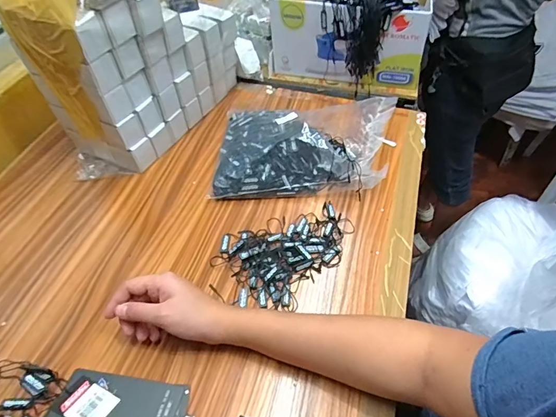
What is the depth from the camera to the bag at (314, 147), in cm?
58.8
